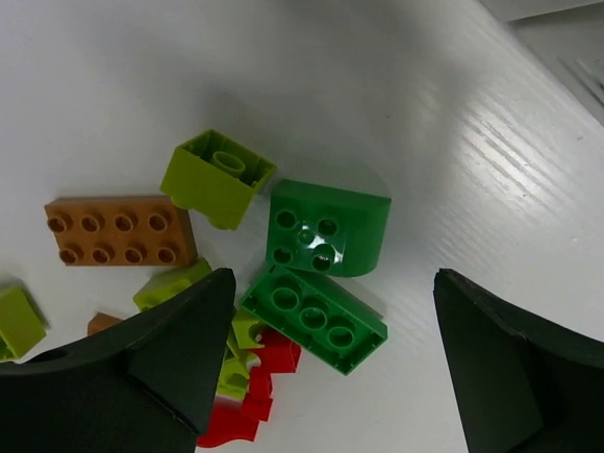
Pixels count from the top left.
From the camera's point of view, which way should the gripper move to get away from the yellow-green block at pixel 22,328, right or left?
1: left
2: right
2
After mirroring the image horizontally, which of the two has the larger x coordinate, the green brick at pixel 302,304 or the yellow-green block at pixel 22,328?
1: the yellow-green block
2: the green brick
1
